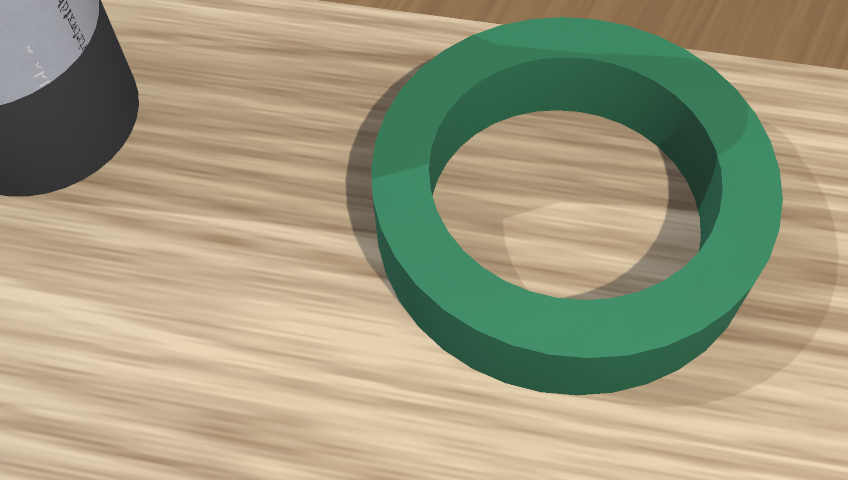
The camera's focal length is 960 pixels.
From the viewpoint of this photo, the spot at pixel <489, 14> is 25.7 inches away.
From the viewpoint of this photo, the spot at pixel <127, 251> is 10.5 inches away.
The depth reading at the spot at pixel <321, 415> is 9.5 inches.
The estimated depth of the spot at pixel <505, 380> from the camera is 9.6 inches.
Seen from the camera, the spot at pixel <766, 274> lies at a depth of 10.3 inches.
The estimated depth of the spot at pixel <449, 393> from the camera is 9.6 inches.
